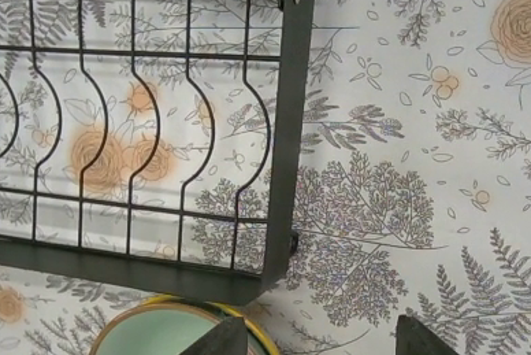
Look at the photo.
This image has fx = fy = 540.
- the pale green bowl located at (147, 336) left-right relation to gripper: Left.
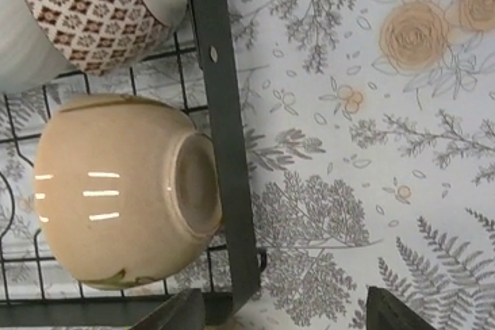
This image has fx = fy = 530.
- the bowl located at (127, 185) left-right relation to gripper: Left.
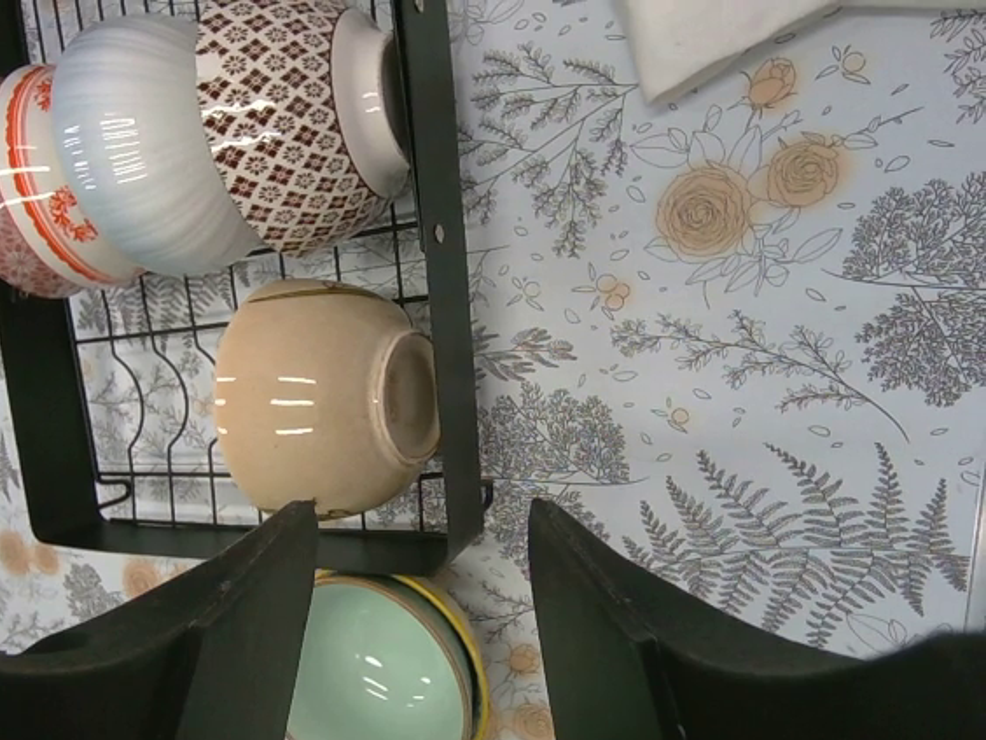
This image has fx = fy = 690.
- the green bowl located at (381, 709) left-right relation to gripper: Left.
